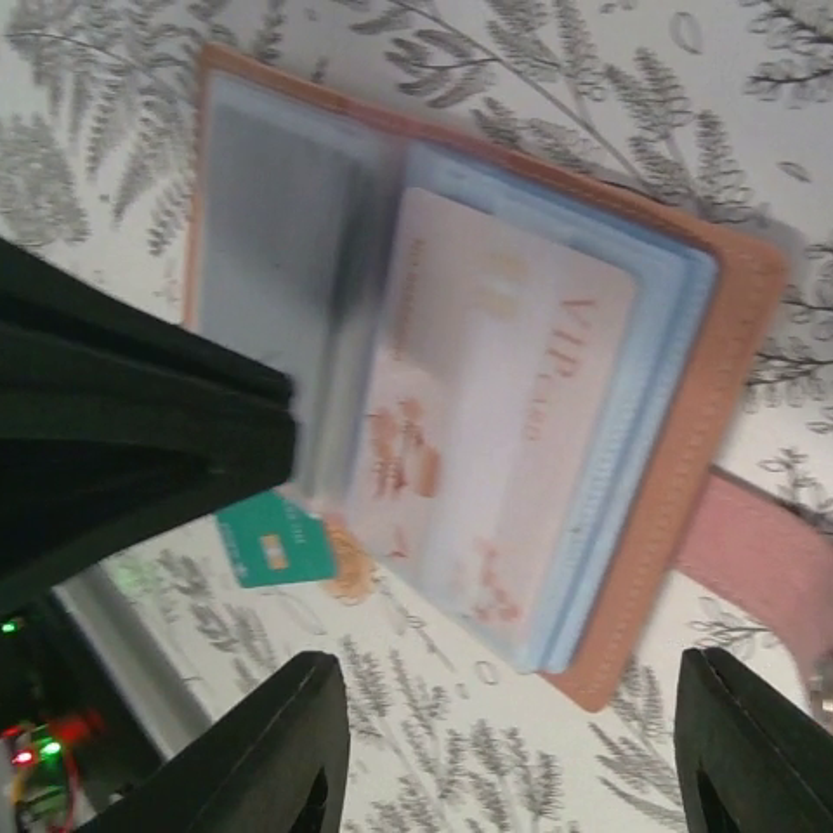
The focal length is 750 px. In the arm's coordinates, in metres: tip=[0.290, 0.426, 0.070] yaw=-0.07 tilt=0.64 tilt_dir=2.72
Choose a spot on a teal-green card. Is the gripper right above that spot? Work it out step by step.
Teal-green card: pixel (275, 538)
Spot straight below the gripper: (697, 542)
Offset right in the image ≈ -0.133 m
Offset up in the image ≈ -0.030 m
Image right, in the arm's axes = (cos(yaw), sin(yaw)) = (cos(-0.07), sin(-0.07)) = (0.998, -0.070)
Image up, in the arm's axes = (-sin(yaw), cos(yaw)) = (0.070, 0.998)
Move = offset right * image right + offset up * image up = -0.133 * (0.998, -0.070) + (-0.030) * (0.070, 0.998) = (-0.135, -0.021) m
Target = tip + move = (0.290, 0.426) + (-0.135, -0.021) = (0.155, 0.405) m
Length of the move = sqrt((-0.135)^2 + (-0.021)^2) = 0.137 m
Lined up (within 0.02 m)? 0.137 >= 0.02, so no
